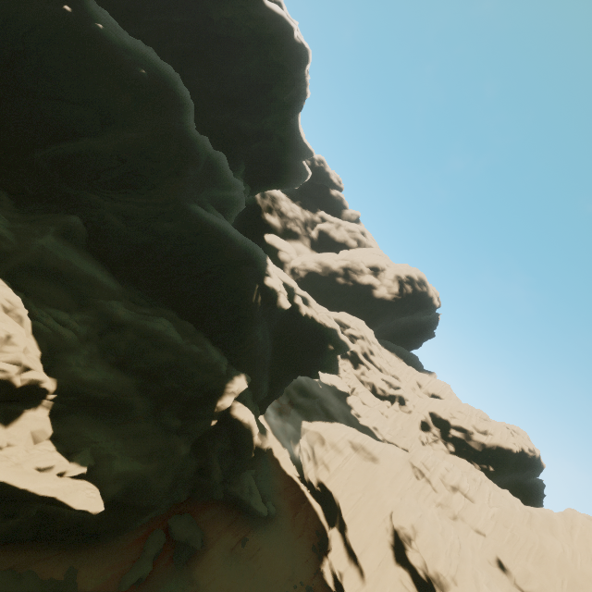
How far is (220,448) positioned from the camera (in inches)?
830

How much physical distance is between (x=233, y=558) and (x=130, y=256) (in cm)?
2617

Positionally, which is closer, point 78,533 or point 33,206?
point 78,533

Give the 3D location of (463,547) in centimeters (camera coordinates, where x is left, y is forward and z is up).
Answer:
(-1610, 2839, -2409)

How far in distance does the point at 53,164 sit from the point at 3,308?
13.1 m

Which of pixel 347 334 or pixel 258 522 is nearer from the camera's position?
pixel 258 522

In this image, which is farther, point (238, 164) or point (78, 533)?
point (238, 164)

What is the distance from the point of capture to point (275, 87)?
4044cm

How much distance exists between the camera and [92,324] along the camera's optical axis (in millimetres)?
17125

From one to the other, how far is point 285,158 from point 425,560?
57.7 metres

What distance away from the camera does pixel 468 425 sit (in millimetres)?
50312

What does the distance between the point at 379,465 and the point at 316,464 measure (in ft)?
26.5

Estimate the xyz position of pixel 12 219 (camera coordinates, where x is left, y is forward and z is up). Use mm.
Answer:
(17600, 18375, 4737)

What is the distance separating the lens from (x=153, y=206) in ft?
83.9

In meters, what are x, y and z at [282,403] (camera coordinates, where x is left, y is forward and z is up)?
(2.43, 53.59, -19.51)

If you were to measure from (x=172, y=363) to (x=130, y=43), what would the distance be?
21824 mm

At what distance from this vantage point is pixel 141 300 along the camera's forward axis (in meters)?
22.4

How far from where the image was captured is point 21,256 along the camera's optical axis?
15.1 metres

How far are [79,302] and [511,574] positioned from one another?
4157 centimetres

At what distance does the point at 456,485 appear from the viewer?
3572 cm

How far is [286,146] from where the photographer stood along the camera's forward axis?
51.8 m

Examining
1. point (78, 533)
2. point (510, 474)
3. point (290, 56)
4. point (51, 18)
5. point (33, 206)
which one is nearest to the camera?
point (78, 533)

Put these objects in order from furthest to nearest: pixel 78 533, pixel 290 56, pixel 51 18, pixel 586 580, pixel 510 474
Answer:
1. pixel 510 474
2. pixel 290 56
3. pixel 586 580
4. pixel 51 18
5. pixel 78 533
